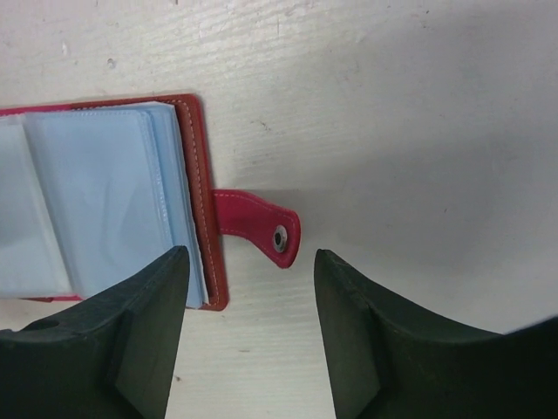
> In the actual world, the surface at (261,315) is how far from the surface at (468,263)?
(A) 5 centimetres
(B) 42 centimetres
(C) 20 centimetres
(D) 10 centimetres
D
> In the actual world, the surface at (341,198) is how far from the surface at (44,23)?
(A) 6 centimetres
(B) 9 centimetres
(C) 14 centimetres
C
> In the actual world, the surface at (142,393) is how far from the surface at (86,35)?
(A) 14 centimetres
(B) 33 centimetres
(C) 51 centimetres
(D) 21 centimetres
A
> Is the surface at (468,263) more distant from the camera than 30 centimetres?
(A) No
(B) Yes
A
> From this vantage point, how far off is the surface at (261,315)?
(A) 19 centimetres
(B) 28 centimetres
A
> Is the surface at (142,393) farther from the camera than the surface at (341,198), or is it the other way around?
(A) the surface at (142,393)
(B) the surface at (341,198)
B
> What distance separates the surface at (86,35) from the camera?
(A) 28 centimetres
(B) 15 centimetres
(C) 54 centimetres
B
> What's the camera's distance to the surface at (502,68)?
(A) 58 centimetres
(B) 13 centimetres
(C) 28 centimetres
B
